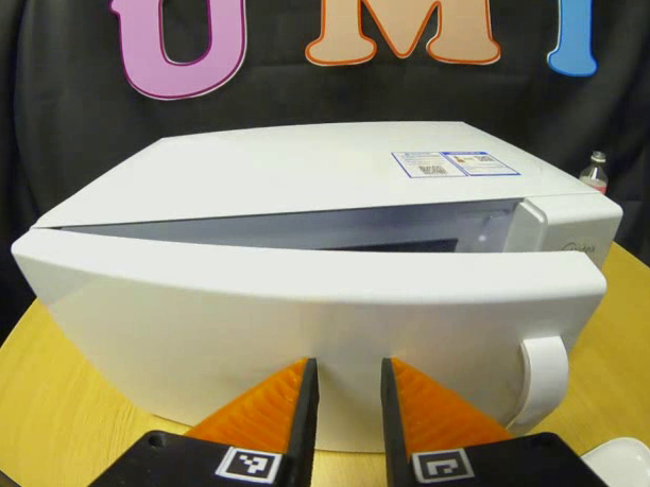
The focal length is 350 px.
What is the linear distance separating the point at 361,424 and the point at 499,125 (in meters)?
0.596

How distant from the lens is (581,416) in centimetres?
23.0

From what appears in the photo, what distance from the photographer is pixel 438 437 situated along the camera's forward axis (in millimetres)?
84

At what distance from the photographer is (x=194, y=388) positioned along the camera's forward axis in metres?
0.186

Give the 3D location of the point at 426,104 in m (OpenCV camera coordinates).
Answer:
(0.170, -0.268, 0.514)

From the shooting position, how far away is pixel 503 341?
0.125 metres

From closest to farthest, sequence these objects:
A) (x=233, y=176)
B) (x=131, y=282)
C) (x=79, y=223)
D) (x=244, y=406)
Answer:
1. (x=244, y=406)
2. (x=131, y=282)
3. (x=79, y=223)
4. (x=233, y=176)

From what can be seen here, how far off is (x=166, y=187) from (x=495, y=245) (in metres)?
0.221

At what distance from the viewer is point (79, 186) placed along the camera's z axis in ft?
1.913

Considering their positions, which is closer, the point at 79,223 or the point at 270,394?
the point at 270,394

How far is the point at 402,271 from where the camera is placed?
4.80 inches

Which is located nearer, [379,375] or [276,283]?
[276,283]

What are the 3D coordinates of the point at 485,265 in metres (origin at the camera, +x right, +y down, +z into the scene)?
(0.062, 0.011, 0.121)

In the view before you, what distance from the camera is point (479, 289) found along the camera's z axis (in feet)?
0.370

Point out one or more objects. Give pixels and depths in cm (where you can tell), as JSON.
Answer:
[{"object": "white microwave oven", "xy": [311, 174], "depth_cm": 21.6}, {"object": "yellow desk", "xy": [56, 402]}, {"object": "white loop handle", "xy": [543, 379], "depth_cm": 11.4}, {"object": "small white dish", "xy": [629, 469]}, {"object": "door", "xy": [311, 323], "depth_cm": 12.7}]

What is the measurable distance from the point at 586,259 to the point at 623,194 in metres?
0.839

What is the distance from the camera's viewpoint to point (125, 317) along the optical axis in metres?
0.147

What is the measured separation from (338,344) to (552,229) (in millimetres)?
135
